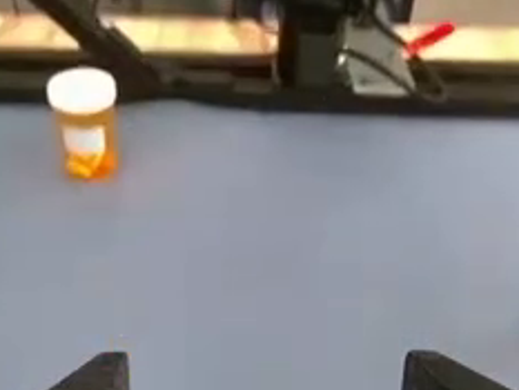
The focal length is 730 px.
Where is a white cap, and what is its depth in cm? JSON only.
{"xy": [79, 85], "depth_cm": 49.3}
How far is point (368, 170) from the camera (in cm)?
53.1
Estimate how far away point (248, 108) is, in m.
0.60
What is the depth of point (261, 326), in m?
0.41
